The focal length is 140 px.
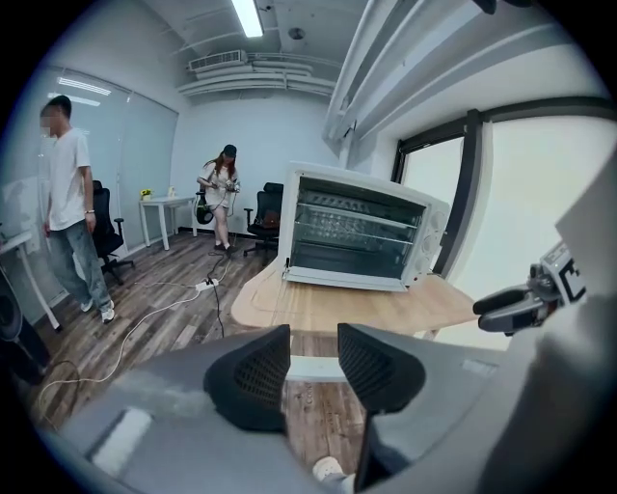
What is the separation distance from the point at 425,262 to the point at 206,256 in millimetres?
2237

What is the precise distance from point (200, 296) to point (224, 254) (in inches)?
35.69

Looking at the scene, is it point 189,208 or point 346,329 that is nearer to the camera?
point 346,329

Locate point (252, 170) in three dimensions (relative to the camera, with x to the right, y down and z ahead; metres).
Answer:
(-0.971, -1.304, 2.102)

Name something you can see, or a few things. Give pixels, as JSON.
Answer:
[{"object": "oven", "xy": [362, 237]}]

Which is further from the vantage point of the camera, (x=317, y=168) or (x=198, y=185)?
(x=198, y=185)

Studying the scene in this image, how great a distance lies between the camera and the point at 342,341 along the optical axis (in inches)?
3.64

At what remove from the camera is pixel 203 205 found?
166.1 cm

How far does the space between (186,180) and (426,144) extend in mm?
3424

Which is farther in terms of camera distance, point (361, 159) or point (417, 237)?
point (361, 159)

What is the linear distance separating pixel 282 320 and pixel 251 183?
97.62 inches

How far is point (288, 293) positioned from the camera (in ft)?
1.003

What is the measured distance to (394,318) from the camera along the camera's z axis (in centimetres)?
26.7

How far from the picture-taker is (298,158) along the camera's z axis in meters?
2.099

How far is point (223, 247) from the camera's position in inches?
79.17

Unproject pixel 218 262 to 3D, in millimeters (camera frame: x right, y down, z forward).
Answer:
(-1174, 161, 1646)

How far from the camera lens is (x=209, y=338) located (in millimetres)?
766

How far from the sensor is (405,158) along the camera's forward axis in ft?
3.958
